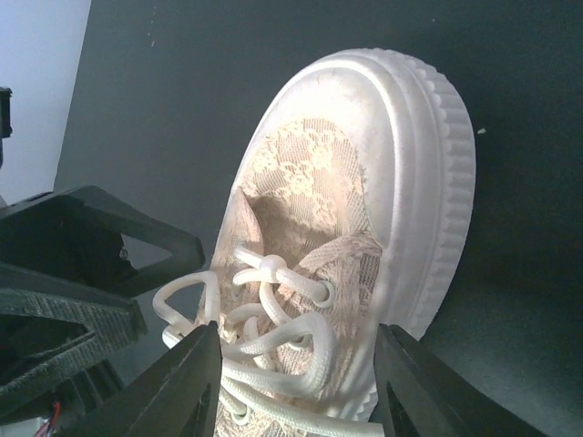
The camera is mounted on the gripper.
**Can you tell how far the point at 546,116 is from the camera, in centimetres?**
roughly 11.8 centimetres

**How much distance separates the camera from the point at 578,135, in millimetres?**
roughly 111 millimetres

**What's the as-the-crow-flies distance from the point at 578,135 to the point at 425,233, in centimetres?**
roughly 5.8 centimetres

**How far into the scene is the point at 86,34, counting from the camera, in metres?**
roughly 0.540 metres

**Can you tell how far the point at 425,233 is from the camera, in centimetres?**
roughly 10.9 centimetres

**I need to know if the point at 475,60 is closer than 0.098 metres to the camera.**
no

